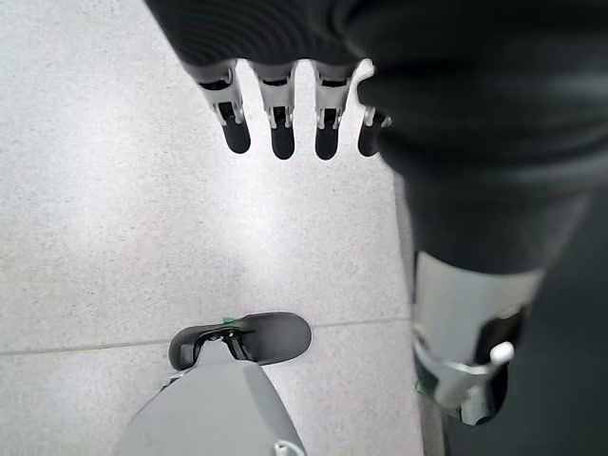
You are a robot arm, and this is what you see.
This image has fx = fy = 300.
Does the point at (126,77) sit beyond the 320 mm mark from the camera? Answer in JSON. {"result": true}
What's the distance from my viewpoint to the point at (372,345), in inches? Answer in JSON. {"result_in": 19.6}
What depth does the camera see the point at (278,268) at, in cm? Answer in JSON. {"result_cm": 50.2}
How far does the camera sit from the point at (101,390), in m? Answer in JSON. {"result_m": 0.423}
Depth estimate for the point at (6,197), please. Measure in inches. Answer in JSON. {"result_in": 17.7}
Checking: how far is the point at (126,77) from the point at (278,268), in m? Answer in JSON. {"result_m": 0.434}
